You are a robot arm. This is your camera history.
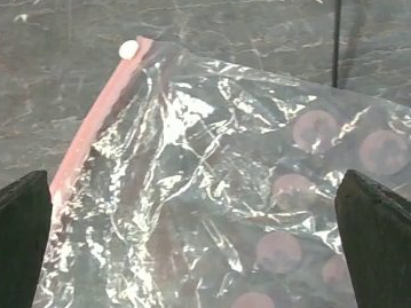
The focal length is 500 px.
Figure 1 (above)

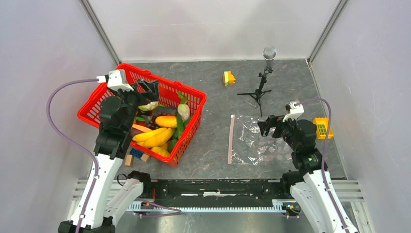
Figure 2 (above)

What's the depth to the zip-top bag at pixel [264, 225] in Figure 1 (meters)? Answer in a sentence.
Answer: Relative to the camera, the zip-top bag at pixel [264, 225] in Figure 1 sits at a depth of 0.308 m.
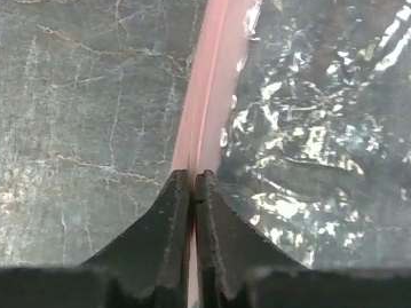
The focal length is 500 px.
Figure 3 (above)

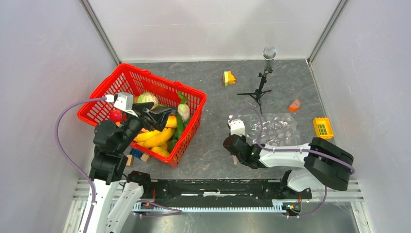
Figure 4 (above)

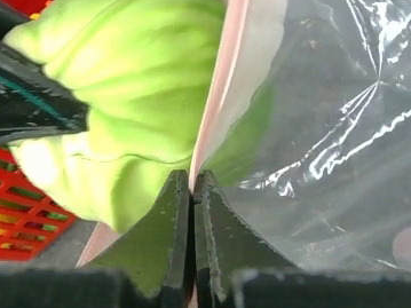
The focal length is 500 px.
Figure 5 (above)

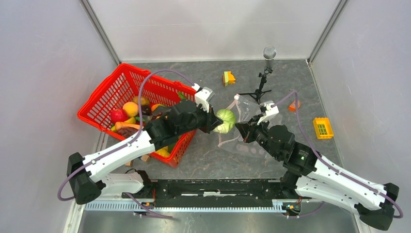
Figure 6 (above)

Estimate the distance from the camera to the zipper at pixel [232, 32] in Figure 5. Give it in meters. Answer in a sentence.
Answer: From where the picture was taken, the zipper at pixel [232, 32] in Figure 5 is about 0.137 m away.
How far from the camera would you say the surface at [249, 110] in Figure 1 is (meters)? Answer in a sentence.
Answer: In camera coordinates, the surface at [249, 110] in Figure 1 has a depth of 0.332 m.
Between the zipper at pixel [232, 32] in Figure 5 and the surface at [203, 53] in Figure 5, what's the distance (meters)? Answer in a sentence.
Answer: Between the zipper at pixel [232, 32] in Figure 5 and the surface at [203, 53] in Figure 5, the distance is 0.018 m.
